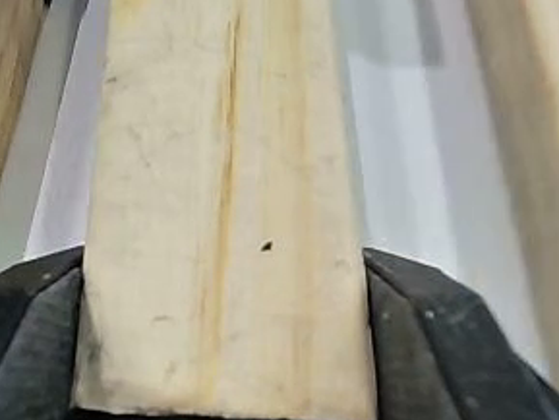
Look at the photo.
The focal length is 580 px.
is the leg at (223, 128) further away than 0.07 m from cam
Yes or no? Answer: yes
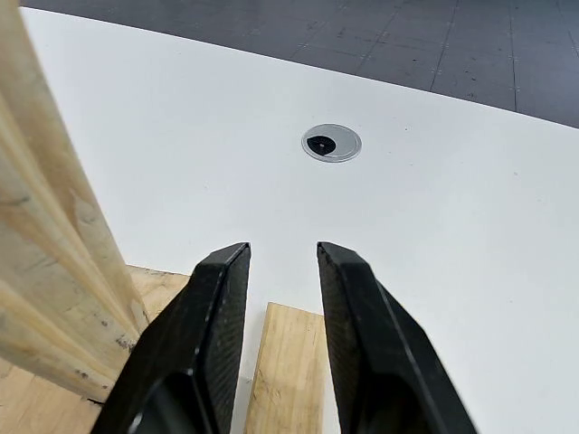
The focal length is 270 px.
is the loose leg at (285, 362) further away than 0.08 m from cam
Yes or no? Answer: yes
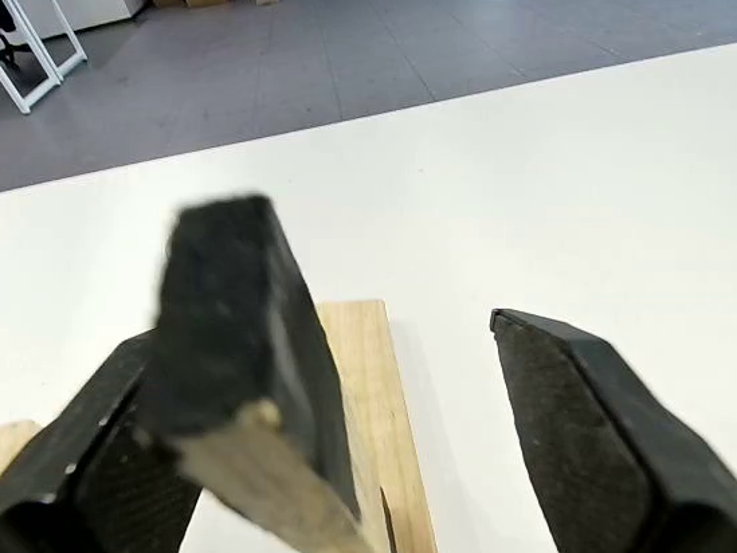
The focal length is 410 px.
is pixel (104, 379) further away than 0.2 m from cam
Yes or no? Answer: no
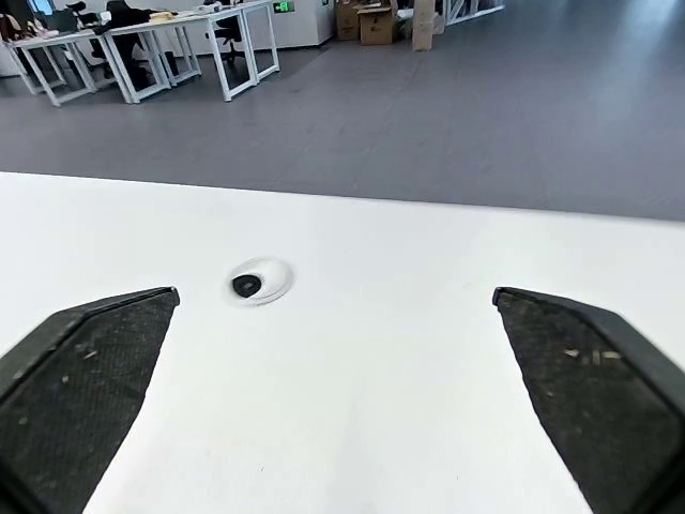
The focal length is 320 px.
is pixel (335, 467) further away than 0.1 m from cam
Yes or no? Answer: yes
